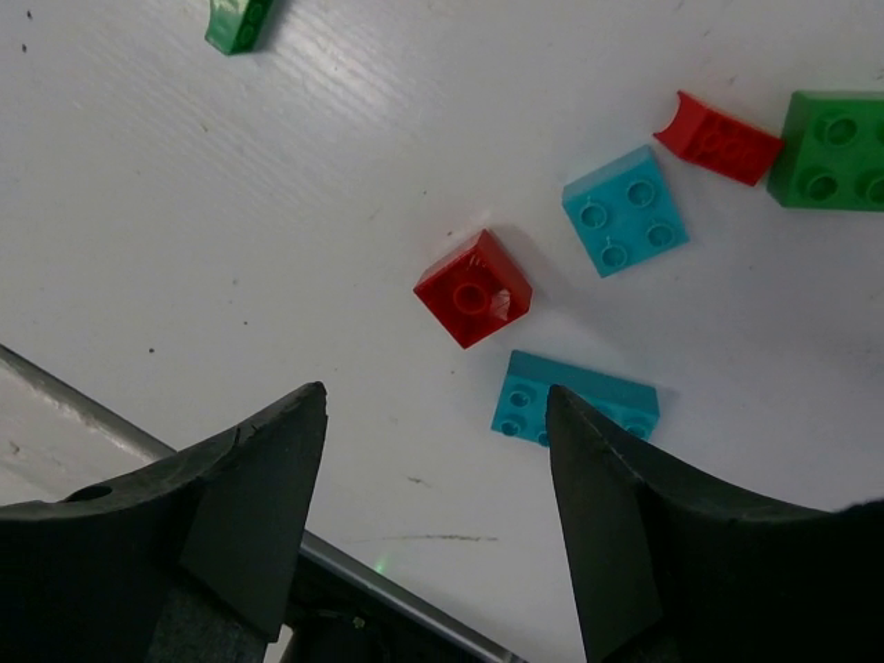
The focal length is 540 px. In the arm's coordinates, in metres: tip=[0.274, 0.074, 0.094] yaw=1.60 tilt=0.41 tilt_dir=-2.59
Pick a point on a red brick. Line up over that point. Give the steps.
Red brick: pixel (473, 287)
Where the gripper would land: (476, 294)
Error right in the picture ≈ -0.002 m
Error up in the picture ≈ 0.001 m
Picture right, in the arm's axes = (cos(yaw), sin(yaw)) = (cos(1.60), sin(1.60)) = (-0.029, 1.000)
Picture up, in the arm's axes = (-sin(yaw), cos(yaw)) = (-1.000, -0.029)
Move = error right × picture right + error up × picture up = -0.002 × (-0.029, 1.000) + 0.001 × (-1.000, -0.029) = (-0.001, -0.002) m
New position = tip + move = (0.274, 0.074) + (-0.001, -0.002) = (0.273, 0.072) m
Length of the move = √((-0.001)² + (-0.002)²) = 0.002 m
Lined up before moving (within 0.02 m)? 0.002 < 0.02, so yes
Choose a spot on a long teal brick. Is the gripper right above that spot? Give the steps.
Long teal brick: pixel (582, 380)
Where the gripper would land: (476, 294)
Error right in the picture ≈ 0.043 m
Error up in the picture ≈ -0.042 m
Picture right, in the arm's axes = (cos(yaw), sin(yaw)) = (cos(1.60), sin(1.60)) = (-0.029, 1.000)
Picture up, in the arm's axes = (-sin(yaw), cos(yaw)) = (-1.000, -0.029)
Move = error right × picture right + error up × picture up = 0.043 × (-0.029, 1.000) + (-0.042) × (-1.000, -0.029) = (0.041, 0.044) m
New position = tip + move = (0.274, 0.074) + (0.041, 0.044) = (0.315, 0.118) m
Length of the move = √(0.041² + 0.044²) = 0.060 m
Lined up (within 0.02 m)? 0.060 ≥ 0.02, so no
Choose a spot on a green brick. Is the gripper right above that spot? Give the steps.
Green brick: pixel (836, 149)
Where the gripper would land: (476, 294)
Error right in the picture ≈ 0.104 m
Error up in the picture ≈ 0.057 m
Picture right, in the arm's axes = (cos(yaw), sin(yaw)) = (cos(1.60), sin(1.60)) = (-0.029, 1.000)
Picture up, in the arm's axes = (-sin(yaw), cos(yaw)) = (-1.000, -0.029)
Move = error right × picture right + error up × picture up = 0.104 × (-0.029, 1.000) + 0.057 × (-1.000, -0.029) = (-0.060, 0.102) m
New position = tip + move = (0.274, 0.074) + (-0.060, 0.102) = (0.214, 0.176) m
Length of the move = √((-0.060)² + 0.102²) = 0.118 m
Lined up (within 0.02 m)? 0.118 ≥ 0.02, so no
